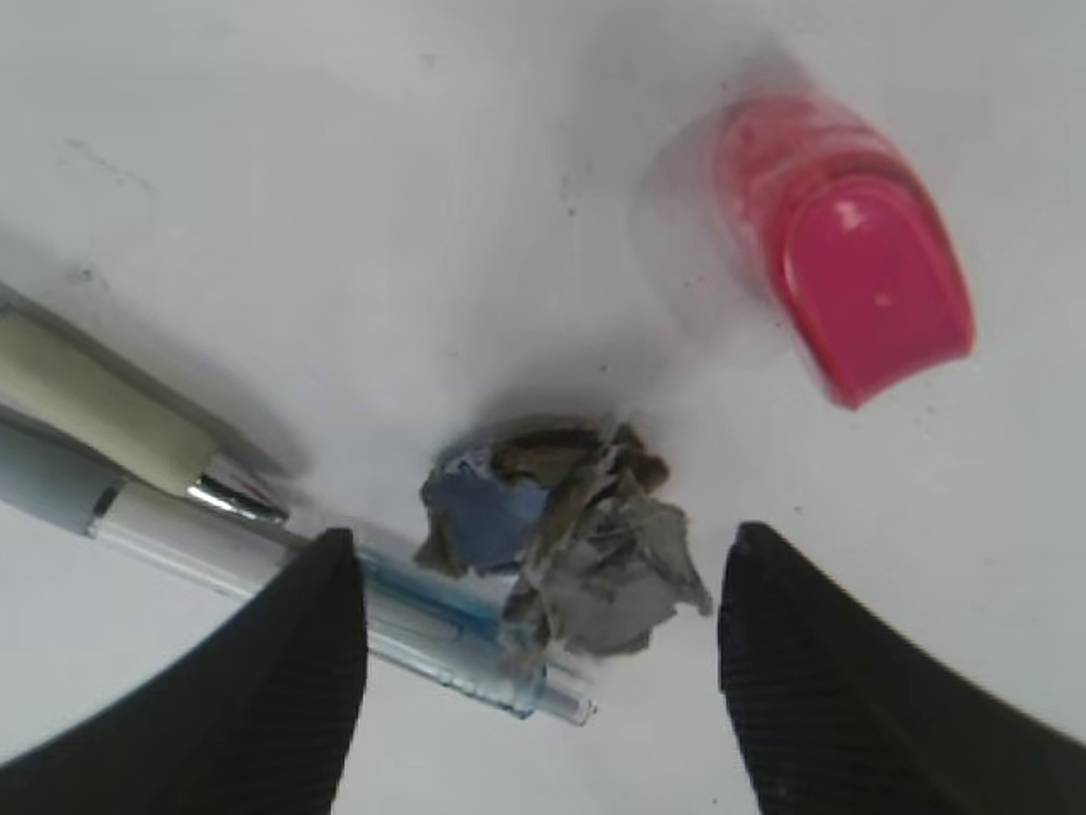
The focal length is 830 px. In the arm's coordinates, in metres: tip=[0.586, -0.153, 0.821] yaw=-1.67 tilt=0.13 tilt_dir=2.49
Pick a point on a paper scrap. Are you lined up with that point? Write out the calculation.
Paper scrap: at (559, 533)
Going straight down, the gripper lands at: (538, 549)
Offset right in the image ~ 0.004 m
Offset up in the image ~ 0.003 m
Image right, in the arm's axes = (cos(yaw), sin(yaw)) = (cos(-1.67), sin(-1.67)) = (-0.099, -0.995)
Image up, in the arm's axes = (-sin(yaw), cos(yaw)) = (0.995, -0.099)
Move = offset right * image right + offset up * image up = 0.004 * (-0.099, -0.995) + 0.003 * (0.995, -0.099) = (0.003, -0.004) m
New position = tip + move = (0.586, -0.153) + (0.003, -0.004) = (0.589, -0.157) m
Length of the move = sqrt(0.003**2 + (-0.004)**2) = 0.005 m
Lined up (within 0.02 m)? 0.005 < 0.02, so yes
